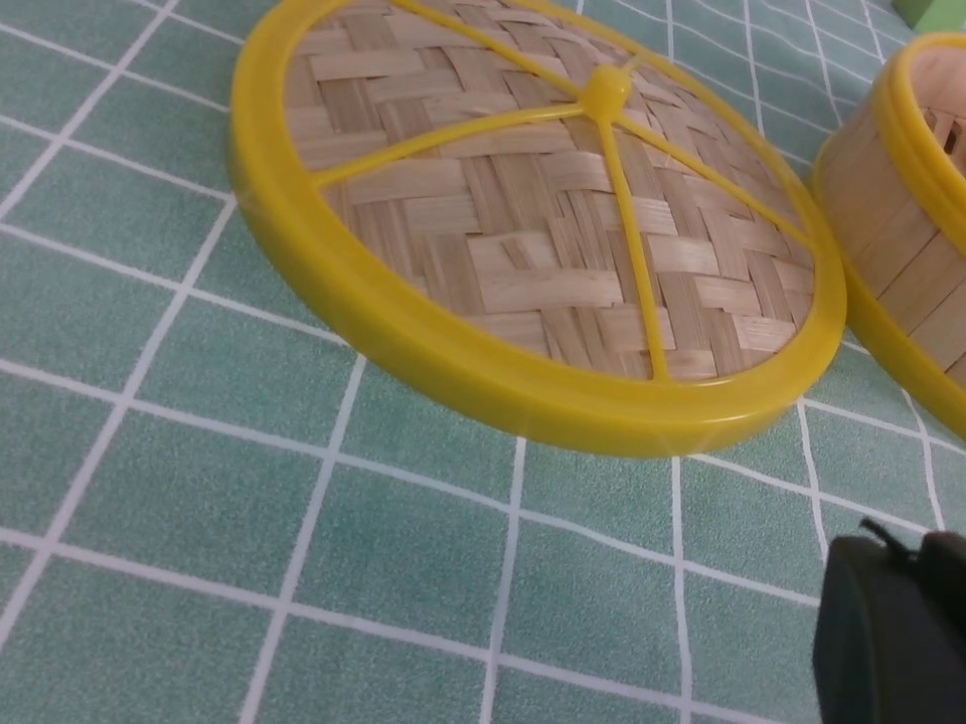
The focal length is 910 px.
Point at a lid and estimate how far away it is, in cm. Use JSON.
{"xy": [541, 230], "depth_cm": 26.1}
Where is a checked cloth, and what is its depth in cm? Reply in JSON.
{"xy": [149, 484], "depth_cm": 19.5}
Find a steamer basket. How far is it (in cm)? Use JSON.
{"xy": [963, 322], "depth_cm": 31.1}
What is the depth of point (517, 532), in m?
0.224
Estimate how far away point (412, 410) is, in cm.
23.5
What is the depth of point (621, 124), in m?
0.298
